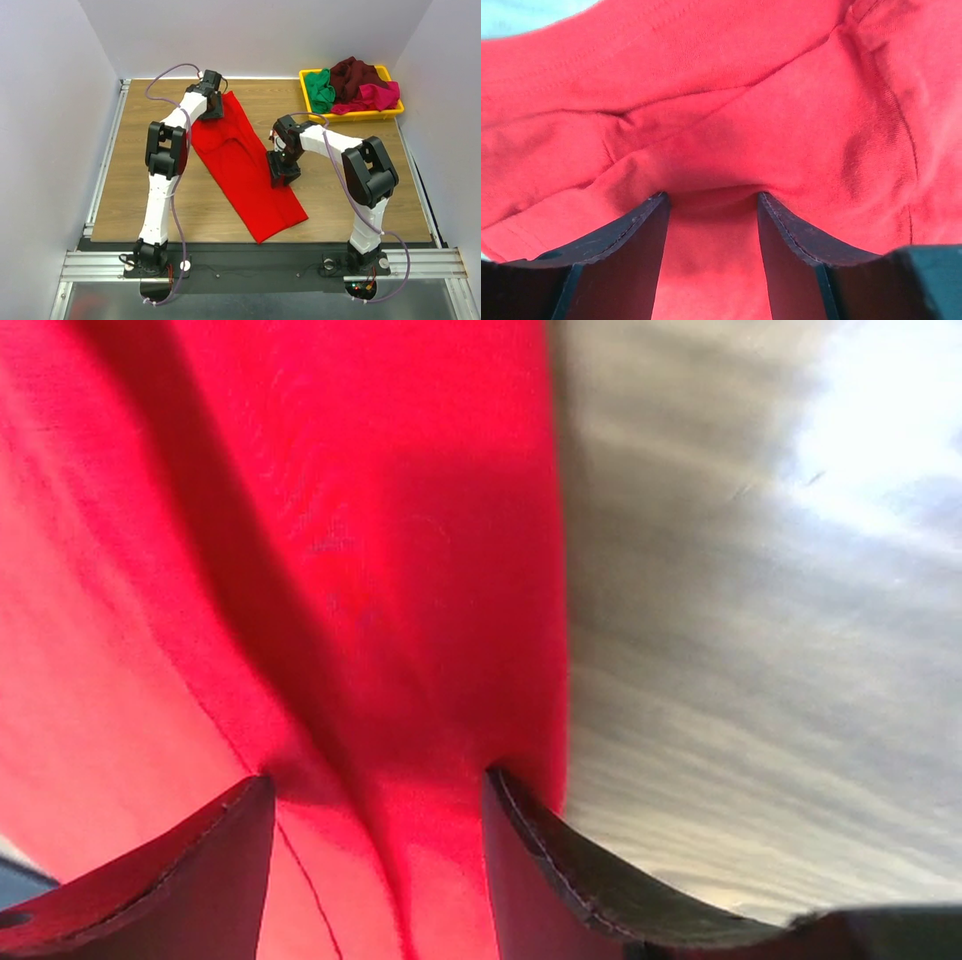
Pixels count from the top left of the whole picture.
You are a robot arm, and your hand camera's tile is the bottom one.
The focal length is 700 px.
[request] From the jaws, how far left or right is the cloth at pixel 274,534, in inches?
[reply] Left: 0.6 in
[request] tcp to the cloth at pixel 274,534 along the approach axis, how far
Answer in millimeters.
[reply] 11 mm
